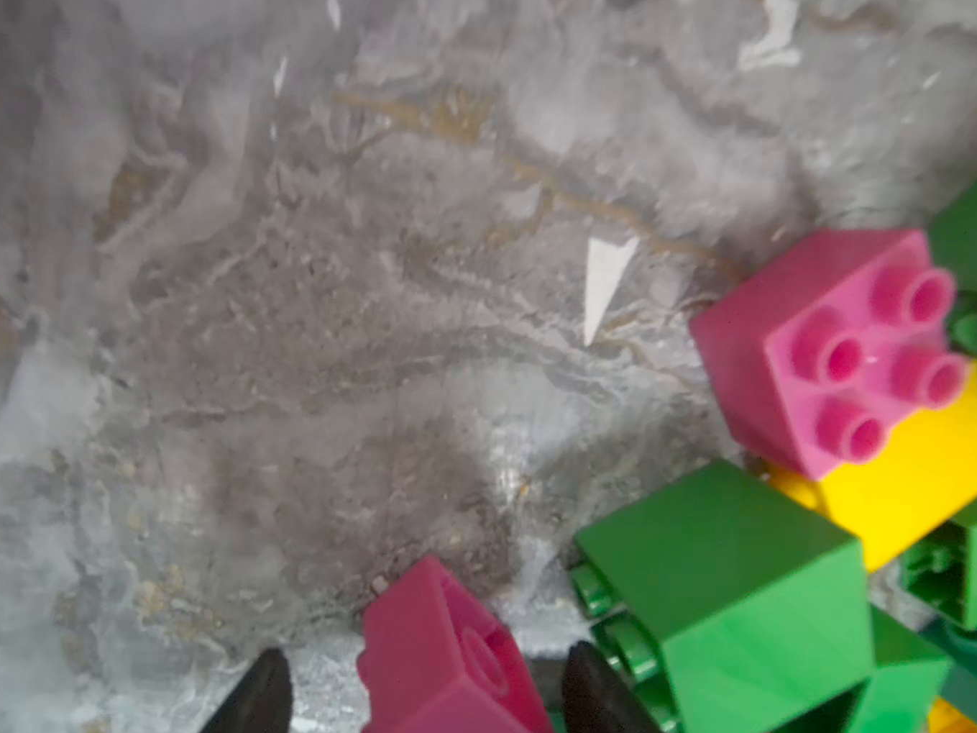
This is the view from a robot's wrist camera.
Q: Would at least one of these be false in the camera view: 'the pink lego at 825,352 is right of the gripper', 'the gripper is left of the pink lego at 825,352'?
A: no
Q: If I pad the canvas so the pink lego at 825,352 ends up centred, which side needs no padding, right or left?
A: left
